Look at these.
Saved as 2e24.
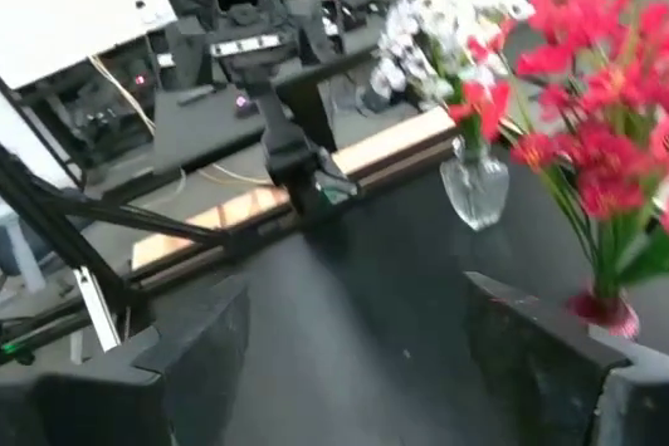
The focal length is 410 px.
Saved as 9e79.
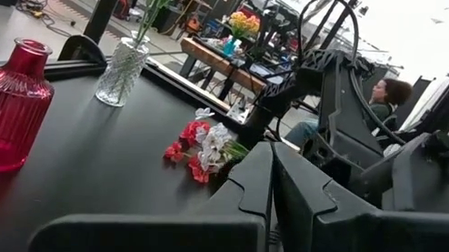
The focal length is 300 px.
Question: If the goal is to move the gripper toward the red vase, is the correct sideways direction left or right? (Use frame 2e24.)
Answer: Right.

